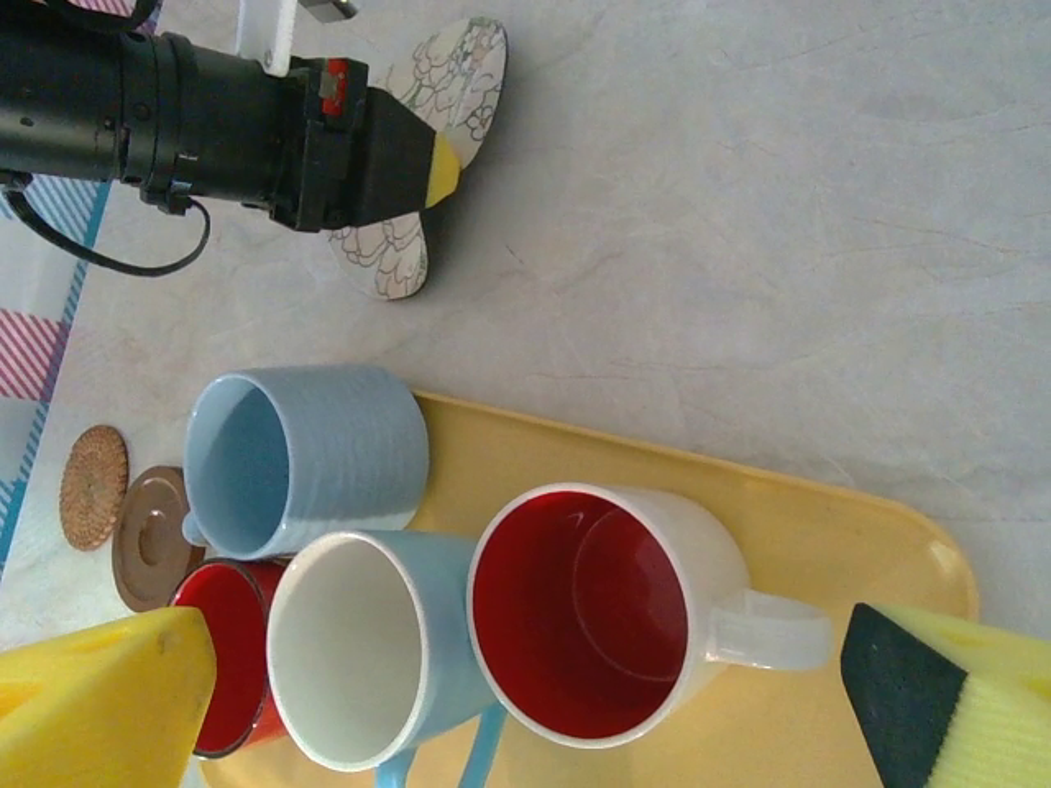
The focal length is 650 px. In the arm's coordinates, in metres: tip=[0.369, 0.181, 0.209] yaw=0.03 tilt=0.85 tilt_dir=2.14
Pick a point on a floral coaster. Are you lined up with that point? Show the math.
Floral coaster: at (381, 255)
Where the gripper would land, going straight down: (754, 590)
Offset right in the image ≈ -0.200 m
Offset up in the image ≈ 0.187 m
Image right, in the arm's axes = (cos(yaw), sin(yaw)) = (cos(0.03), sin(0.03)) = (1.000, 0.030)
Image up, in the arm's axes = (-sin(yaw), cos(yaw)) = (-0.030, 1.000)
Move = offset right × image right + offset up × image up = -0.200 × (1.000, 0.030) + 0.187 × (-0.030, 1.000) = (-0.206, 0.181) m
New position = tip + move = (0.369, 0.181) + (-0.206, 0.181) = (0.163, 0.362) m
Length of the move = √((-0.206)² + 0.181²) = 0.274 m
Lined up (within 0.02 m)? 0.274 ≥ 0.02, so no
